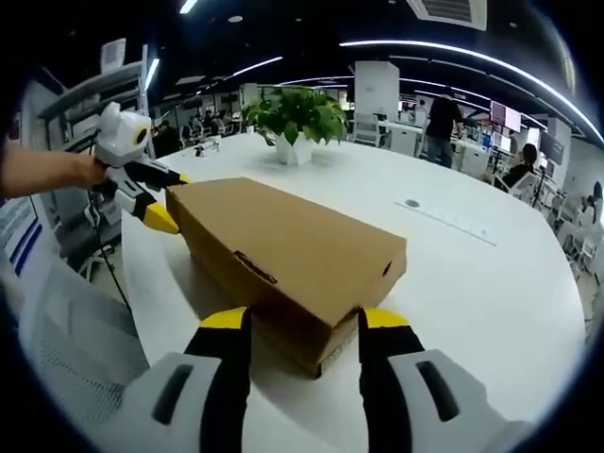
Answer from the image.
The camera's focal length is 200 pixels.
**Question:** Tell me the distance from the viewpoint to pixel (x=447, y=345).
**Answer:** 0.158m

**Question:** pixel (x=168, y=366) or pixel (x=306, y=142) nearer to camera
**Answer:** Pixel (x=168, y=366)

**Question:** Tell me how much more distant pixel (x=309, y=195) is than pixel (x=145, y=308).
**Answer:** 0.288m

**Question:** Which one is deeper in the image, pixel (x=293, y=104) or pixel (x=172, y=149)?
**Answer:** Pixel (x=172, y=149)

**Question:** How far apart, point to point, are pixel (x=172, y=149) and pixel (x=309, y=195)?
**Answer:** 2.698m

